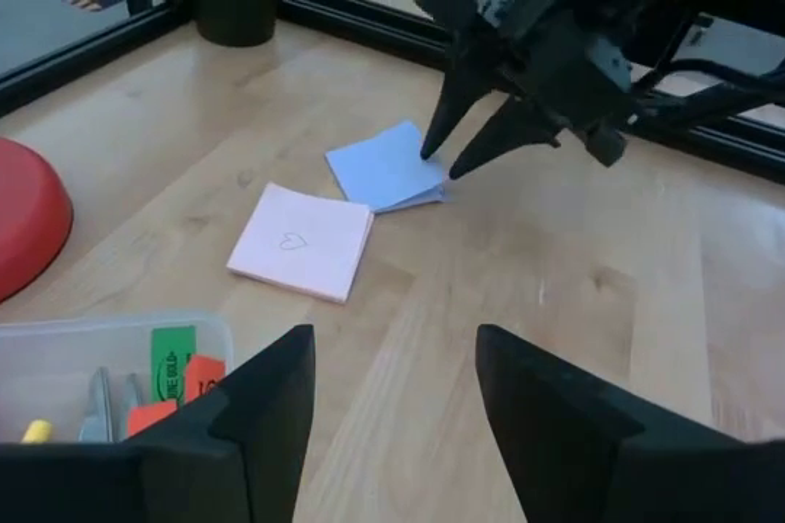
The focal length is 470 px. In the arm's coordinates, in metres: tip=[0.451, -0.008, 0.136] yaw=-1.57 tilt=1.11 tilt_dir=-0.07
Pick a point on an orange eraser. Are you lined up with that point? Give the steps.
Orange eraser: pixel (140, 413)
Where the gripper would land if it went straight down: (334, 519)
Error right in the image ≈ -0.089 m
Error up in the image ≈ 0.030 m
Image right, in the arm's axes = (cos(yaw), sin(yaw)) = (cos(-1.57), sin(-1.57)) = (0.001, -1.000)
Image up, in the arm's axes = (-sin(yaw), cos(yaw)) = (1.000, 0.001)
Move = error right × image right + error up × image up = -0.089 × (0.001, -1.000) + 0.030 × (1.000, 0.001) = (0.030, 0.089) m
Target = tip + move = (0.451, -0.008) + (0.030, 0.089) = (0.481, 0.081) m
Distance to move = √(0.030² + 0.089²) = 0.094 m
Lined up (within 0.02 m)? 0.094 ≥ 0.02, so no
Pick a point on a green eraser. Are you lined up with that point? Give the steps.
Green eraser: pixel (175, 339)
Where the gripper would land if it went straight down: (334, 519)
Error right in the image ≈ -0.083 m
Error up in the image ≈ 0.067 m
Image right, in the arm's axes = (cos(yaw), sin(yaw)) = (cos(-1.57), sin(-1.57)) = (0.001, -1.000)
Image up, in the arm's axes = (-sin(yaw), cos(yaw)) = (1.000, 0.001)
Move = error right × image right + error up × image up = -0.083 × (0.001, -1.000) + 0.067 × (1.000, 0.001) = (0.067, 0.083) m
Target = tip + move = (0.451, -0.008) + (0.067, 0.083) = (0.518, 0.075) m
Distance to move = √(0.067² + 0.083²) = 0.107 m
Lined up (within 0.02 m)? 0.107 ≥ 0.02, so no
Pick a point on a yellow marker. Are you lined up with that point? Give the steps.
Yellow marker: pixel (39, 429)
Where the gripper would land if it went straight down: (334, 519)
Error right in the image ≈ -0.135 m
Error up in the image ≈ 0.027 m
Image right, in the arm's axes = (cos(yaw), sin(yaw)) = (cos(-1.57), sin(-1.57)) = (0.001, -1.000)
Image up, in the arm's axes = (-sin(yaw), cos(yaw)) = (1.000, 0.001)
Move = error right × image right + error up × image up = -0.135 × (0.001, -1.000) + 0.027 × (1.000, 0.001) = (0.027, 0.135) m
Target = tip + move = (0.451, -0.008) + (0.027, 0.135) = (0.478, 0.127) m
Distance to move = √(0.027² + 0.135²) = 0.138 m
Lined up (within 0.02 m)? 0.138 ≥ 0.02, so no
